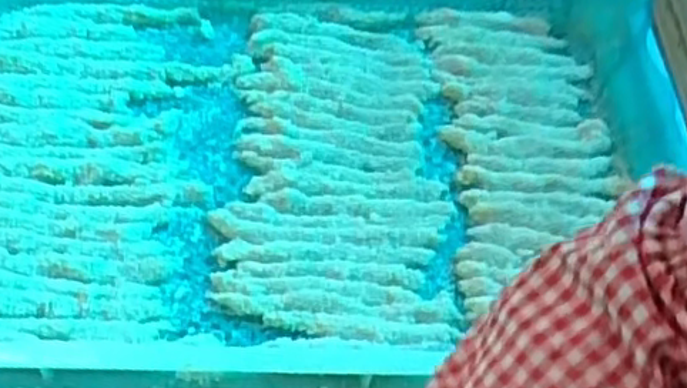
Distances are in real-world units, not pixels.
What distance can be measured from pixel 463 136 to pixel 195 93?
0.21 m

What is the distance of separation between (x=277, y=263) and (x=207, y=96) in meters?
0.19

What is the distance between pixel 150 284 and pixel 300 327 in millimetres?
104

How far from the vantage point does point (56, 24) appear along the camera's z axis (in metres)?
0.75

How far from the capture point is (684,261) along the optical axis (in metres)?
0.37

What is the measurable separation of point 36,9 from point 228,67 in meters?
0.18

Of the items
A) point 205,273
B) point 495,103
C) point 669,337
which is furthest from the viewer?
point 495,103

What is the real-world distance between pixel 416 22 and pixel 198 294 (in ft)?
1.18

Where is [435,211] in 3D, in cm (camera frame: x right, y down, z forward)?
(6.5, 1.4, 64.9)

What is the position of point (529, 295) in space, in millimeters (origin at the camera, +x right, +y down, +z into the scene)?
(80, 45, 394)

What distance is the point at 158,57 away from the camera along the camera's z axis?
29.27 inches

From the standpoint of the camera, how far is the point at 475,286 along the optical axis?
60.5 centimetres

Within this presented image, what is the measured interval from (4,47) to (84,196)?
7.39 inches

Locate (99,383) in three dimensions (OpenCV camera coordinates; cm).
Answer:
(-14.6, 11.3, 51.3)

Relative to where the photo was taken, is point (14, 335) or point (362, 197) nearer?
point (14, 335)

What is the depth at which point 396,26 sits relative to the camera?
81.3 centimetres

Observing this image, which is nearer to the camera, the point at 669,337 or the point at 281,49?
the point at 669,337

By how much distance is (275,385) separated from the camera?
0.52 meters

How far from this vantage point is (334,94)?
71.8 centimetres

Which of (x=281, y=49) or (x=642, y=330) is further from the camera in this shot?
(x=281, y=49)

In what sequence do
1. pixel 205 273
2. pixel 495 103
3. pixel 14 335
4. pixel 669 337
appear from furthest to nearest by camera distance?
pixel 495 103 → pixel 205 273 → pixel 14 335 → pixel 669 337

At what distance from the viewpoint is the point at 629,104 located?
74.5 centimetres

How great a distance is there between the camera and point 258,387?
52.0cm
